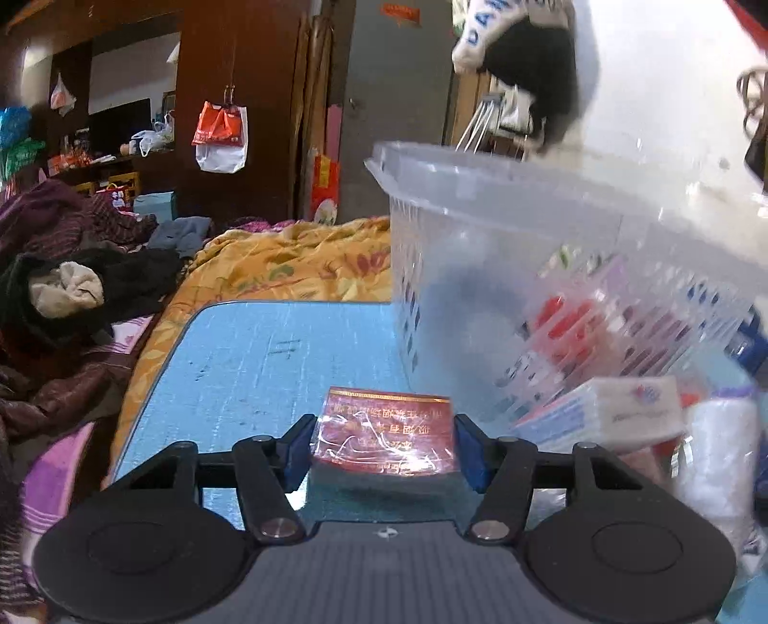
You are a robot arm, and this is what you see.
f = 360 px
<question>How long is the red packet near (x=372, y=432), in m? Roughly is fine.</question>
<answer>0.05 m</answer>
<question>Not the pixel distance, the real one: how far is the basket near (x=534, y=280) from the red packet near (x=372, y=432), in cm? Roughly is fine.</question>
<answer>8 cm</answer>
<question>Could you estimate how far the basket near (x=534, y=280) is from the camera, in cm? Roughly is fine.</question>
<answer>12 cm</answer>
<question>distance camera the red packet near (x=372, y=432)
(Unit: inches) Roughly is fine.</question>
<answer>5 in</answer>
